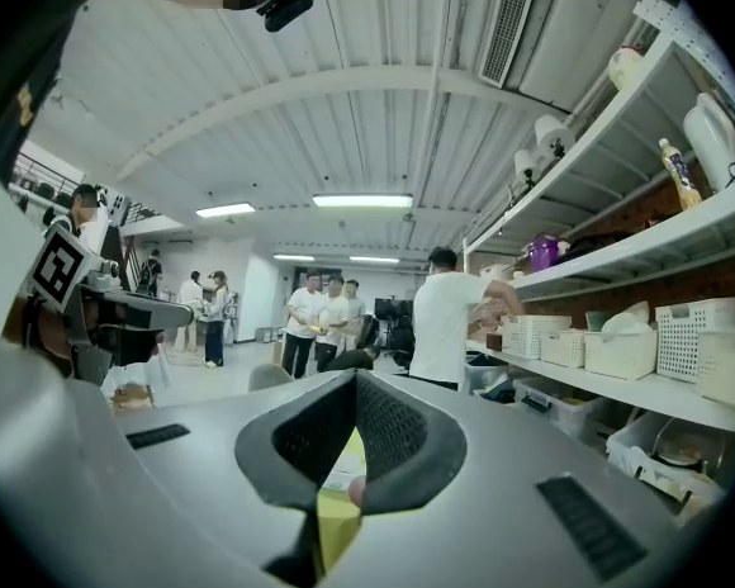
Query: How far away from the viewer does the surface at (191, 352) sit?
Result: 276.5 cm.
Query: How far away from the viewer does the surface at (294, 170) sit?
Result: 209.1 cm.
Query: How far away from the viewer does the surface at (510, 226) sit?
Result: 108.5 cm.
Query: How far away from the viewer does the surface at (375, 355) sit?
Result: 230.4 cm.
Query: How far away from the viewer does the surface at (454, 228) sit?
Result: 345.8 cm.
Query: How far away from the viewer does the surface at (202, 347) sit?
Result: 317.3 cm.
